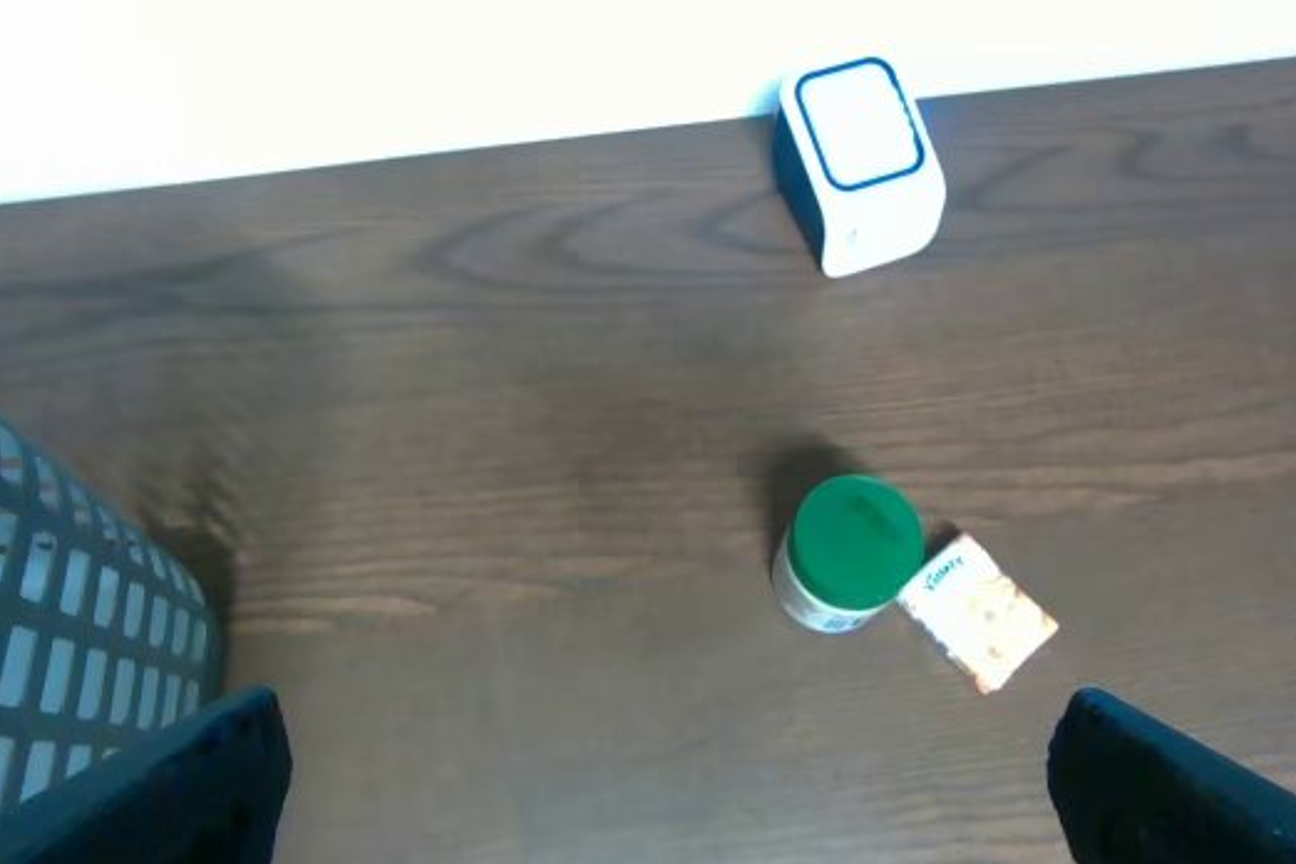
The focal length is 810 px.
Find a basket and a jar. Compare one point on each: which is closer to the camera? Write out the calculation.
Basket: pixel (43, 644), depth ≈ 28.8 cm
Jar: pixel (847, 559), depth ≈ 40.5 cm
Compare the depths: 28.8 < 40.5
Answer: basket
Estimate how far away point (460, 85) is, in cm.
57.0
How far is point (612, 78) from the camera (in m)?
0.58
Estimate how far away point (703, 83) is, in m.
0.60
